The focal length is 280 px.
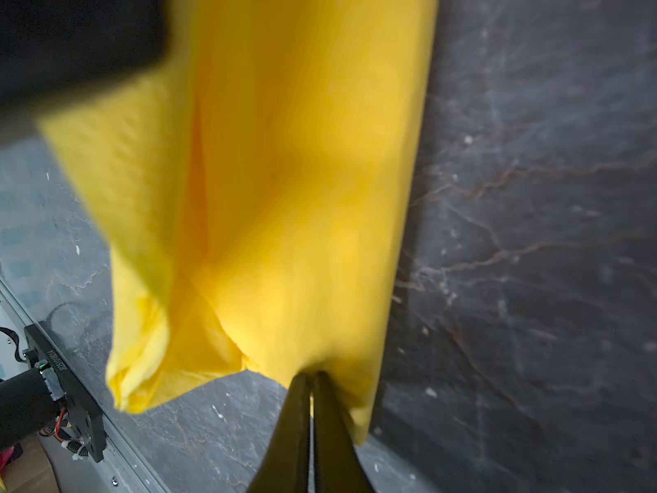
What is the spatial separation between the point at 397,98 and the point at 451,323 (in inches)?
2.11

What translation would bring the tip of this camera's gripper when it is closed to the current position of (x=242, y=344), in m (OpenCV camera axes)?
(-0.027, -0.011, 0.011)

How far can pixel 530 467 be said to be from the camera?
0.237ft

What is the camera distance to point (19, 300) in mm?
374

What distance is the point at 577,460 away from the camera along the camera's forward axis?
0.067 meters

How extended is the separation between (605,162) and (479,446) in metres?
0.069

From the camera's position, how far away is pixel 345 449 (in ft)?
0.214

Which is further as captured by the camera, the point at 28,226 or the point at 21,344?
the point at 21,344

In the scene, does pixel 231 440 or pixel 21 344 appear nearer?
pixel 231 440

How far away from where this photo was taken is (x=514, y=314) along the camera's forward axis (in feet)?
0.215

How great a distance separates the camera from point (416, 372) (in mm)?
81

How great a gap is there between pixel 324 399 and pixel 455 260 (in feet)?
0.167

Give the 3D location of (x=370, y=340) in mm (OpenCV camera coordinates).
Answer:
(12, 26, 83)

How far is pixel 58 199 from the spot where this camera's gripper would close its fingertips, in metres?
0.241

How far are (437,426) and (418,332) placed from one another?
0.088ft

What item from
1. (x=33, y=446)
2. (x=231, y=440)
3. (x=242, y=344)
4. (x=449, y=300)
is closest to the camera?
(x=449, y=300)

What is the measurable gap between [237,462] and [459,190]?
16.4 centimetres

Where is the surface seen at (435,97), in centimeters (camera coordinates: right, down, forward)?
(2.4, -3.1, 6.2)

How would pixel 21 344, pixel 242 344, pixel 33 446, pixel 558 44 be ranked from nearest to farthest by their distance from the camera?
1. pixel 558 44
2. pixel 242 344
3. pixel 21 344
4. pixel 33 446

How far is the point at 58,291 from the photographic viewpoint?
25.6 cm

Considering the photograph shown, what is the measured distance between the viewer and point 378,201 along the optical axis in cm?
7.2

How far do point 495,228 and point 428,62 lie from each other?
0.122 feet

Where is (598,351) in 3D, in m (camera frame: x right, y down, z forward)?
(0.054, 0.020, 0.060)

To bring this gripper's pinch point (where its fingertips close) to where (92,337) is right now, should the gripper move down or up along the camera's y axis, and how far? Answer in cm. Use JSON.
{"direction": "down", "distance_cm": 2.7}

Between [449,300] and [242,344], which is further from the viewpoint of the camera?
[242,344]

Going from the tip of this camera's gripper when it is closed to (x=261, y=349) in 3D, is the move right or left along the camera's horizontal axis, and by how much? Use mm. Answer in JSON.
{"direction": "left", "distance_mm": 19}

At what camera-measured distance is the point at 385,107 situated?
0.065 m
